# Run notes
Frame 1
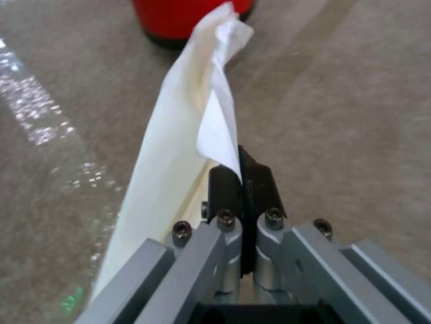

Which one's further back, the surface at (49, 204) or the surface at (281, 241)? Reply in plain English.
Probably the surface at (49, 204).
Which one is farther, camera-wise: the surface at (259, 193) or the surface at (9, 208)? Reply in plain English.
Farther: the surface at (9, 208)
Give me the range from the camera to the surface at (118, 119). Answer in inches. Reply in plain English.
10.7 inches or so.
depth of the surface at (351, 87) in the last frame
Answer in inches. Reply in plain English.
The camera is 11.1 inches from the surface at (351, 87) in the last frame.
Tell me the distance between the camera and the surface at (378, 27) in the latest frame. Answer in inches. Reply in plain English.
The camera is 13.3 inches from the surface at (378, 27) in the latest frame.
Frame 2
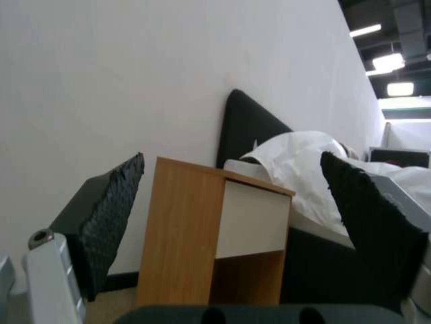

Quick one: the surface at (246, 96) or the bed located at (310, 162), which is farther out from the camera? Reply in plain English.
The surface at (246, 96), by depth.
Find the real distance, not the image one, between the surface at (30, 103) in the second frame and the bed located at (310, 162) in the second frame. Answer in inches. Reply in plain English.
I'd say 38.5 inches.
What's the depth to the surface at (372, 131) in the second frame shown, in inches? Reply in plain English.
Approximately 141.6 inches.
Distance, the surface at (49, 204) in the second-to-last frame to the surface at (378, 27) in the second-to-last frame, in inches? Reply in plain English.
I get 18.7 inches.
